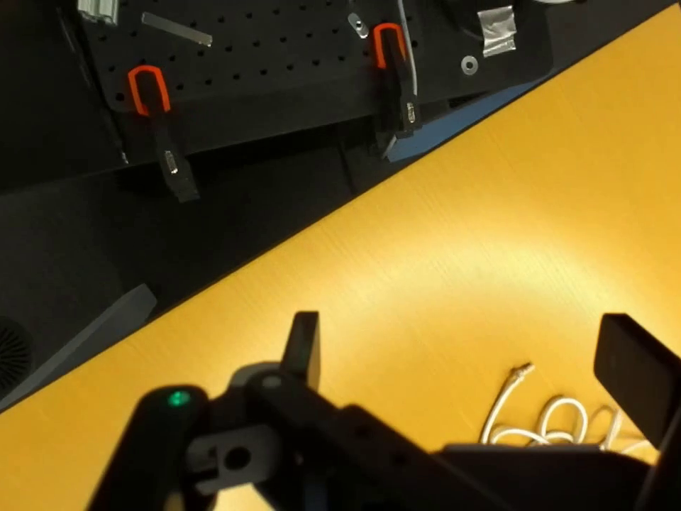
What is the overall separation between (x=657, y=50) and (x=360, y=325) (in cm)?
46.8

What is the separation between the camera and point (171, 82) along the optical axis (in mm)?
474

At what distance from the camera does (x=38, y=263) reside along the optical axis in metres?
1.426

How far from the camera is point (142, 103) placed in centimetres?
46.3

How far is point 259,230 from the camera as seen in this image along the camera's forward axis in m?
1.531

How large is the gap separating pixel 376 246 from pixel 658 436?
0.421m

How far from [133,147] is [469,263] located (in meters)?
0.356

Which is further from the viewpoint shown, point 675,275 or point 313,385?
point 675,275

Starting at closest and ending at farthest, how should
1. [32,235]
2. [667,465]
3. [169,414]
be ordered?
[667,465], [169,414], [32,235]

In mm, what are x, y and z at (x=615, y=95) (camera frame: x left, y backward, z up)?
(-314, -583, 183)

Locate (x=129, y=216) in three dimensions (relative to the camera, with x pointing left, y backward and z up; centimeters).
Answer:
(57.7, -145.5, 10.8)

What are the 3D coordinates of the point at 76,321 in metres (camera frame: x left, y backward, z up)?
(0.723, -1.465, -0.181)

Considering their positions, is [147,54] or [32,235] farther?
[32,235]

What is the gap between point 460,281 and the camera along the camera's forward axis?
0.564 metres

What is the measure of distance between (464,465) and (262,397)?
0.044 m

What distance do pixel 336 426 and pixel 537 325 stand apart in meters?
0.546

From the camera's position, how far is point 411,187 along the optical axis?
21.46 inches

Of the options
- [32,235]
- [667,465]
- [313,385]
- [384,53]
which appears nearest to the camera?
[667,465]

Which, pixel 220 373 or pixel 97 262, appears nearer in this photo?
pixel 220 373

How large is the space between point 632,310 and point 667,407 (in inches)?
22.02

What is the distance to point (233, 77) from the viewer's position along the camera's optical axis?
487mm

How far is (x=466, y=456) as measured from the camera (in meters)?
0.093

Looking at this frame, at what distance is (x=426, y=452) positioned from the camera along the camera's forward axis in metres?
0.086
